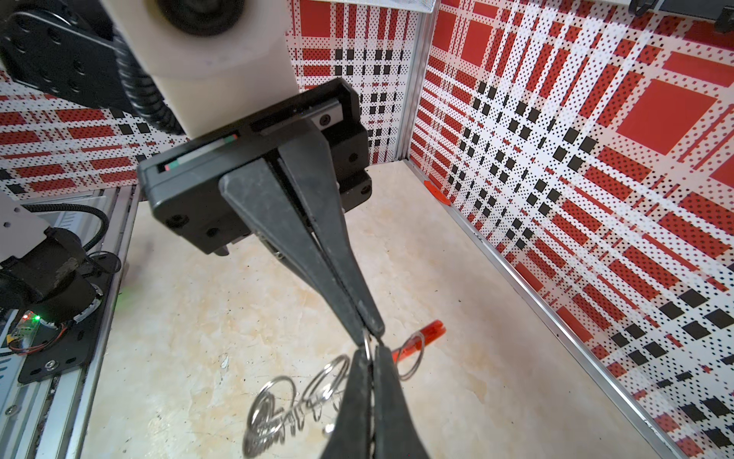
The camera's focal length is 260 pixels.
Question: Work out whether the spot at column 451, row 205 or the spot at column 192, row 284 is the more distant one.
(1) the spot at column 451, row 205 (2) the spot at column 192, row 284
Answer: 1

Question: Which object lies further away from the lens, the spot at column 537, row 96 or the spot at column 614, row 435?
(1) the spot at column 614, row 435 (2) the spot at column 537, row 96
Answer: 2

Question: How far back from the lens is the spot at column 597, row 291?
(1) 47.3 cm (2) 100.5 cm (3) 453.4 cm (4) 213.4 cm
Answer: 1

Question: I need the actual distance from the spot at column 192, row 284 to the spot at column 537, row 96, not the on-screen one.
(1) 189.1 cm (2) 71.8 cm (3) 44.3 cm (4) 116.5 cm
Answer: 2

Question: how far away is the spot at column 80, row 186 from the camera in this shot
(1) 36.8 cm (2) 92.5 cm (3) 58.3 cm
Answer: 3

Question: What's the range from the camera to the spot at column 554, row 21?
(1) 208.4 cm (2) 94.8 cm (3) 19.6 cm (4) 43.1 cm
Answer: 4

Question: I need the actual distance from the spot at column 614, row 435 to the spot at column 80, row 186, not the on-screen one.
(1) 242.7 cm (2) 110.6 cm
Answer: 2

